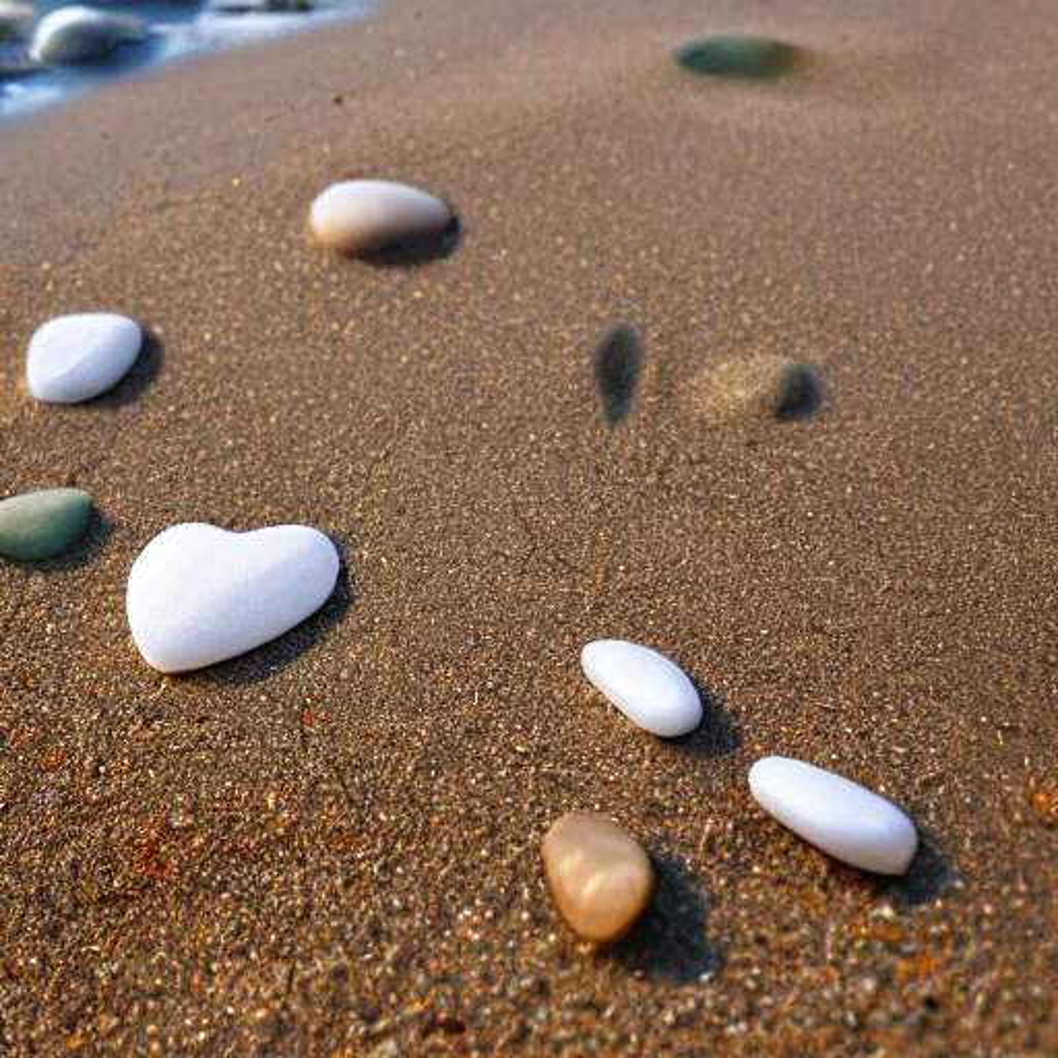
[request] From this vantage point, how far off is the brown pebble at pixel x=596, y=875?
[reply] It's roughly 347 mm from the lens.
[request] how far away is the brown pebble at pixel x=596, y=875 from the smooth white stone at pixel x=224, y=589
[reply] They're about 110 mm apart.
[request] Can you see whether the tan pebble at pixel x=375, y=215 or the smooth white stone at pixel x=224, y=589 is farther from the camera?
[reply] My answer is the tan pebble.
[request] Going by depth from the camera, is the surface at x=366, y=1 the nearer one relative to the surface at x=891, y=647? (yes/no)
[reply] No
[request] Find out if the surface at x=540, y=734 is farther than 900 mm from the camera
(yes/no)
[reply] No
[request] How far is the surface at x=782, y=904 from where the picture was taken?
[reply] Estimated at 348 mm.
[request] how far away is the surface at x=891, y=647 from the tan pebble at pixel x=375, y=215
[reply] Somewhere around 191 mm.
